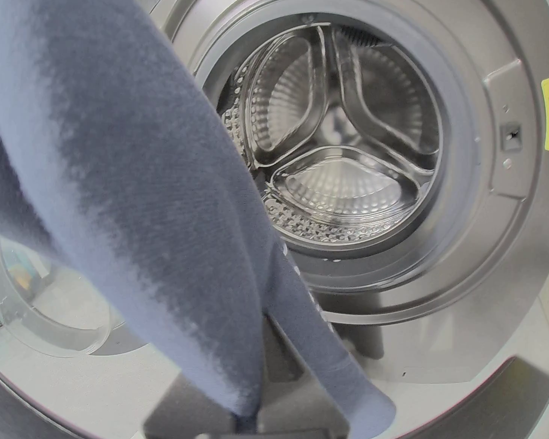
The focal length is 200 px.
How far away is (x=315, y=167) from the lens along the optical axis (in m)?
0.482

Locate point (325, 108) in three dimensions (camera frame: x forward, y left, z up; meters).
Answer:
(0.381, -0.117, 0.235)

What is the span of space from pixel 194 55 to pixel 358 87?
1.058 feet

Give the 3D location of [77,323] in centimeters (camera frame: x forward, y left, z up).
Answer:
(22.0, 34.1, -20.2)

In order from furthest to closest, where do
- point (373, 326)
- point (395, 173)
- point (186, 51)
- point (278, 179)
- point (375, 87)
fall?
point (278, 179) > point (395, 173) > point (375, 87) > point (373, 326) > point (186, 51)

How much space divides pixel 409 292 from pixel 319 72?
42.1 centimetres

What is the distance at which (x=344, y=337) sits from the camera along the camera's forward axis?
0.947ft

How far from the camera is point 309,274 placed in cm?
26.9

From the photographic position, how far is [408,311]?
0.212m

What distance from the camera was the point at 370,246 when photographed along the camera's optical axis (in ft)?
0.880

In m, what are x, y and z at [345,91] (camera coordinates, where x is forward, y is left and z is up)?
(0.347, -0.154, 0.256)

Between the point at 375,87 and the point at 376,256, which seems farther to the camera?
the point at 375,87

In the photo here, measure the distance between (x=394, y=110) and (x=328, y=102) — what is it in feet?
0.459

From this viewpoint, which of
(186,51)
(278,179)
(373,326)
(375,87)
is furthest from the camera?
(278,179)

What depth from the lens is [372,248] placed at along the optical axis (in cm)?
26.4

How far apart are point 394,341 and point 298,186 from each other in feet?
1.303

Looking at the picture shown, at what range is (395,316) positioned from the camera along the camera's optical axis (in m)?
0.225

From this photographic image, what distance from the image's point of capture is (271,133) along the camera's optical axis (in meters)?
0.488

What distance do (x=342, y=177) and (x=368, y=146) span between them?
0.312 feet

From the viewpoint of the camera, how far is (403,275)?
19.6 cm

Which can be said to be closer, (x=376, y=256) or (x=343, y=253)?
(x=376, y=256)

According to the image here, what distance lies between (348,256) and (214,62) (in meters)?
0.300

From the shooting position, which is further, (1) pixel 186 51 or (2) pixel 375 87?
(2) pixel 375 87
